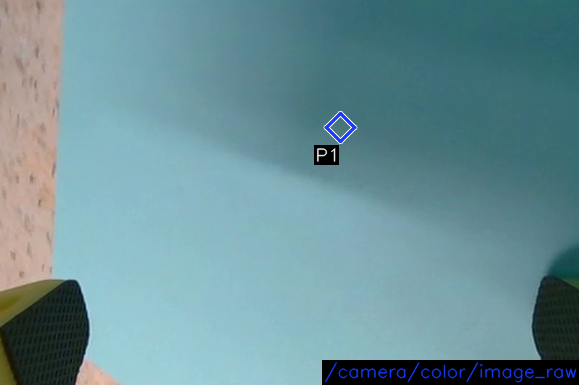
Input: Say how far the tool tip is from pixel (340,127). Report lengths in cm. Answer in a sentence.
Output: Right now, pixel (340,127) is 3.6 centimetres from the gripper tips.
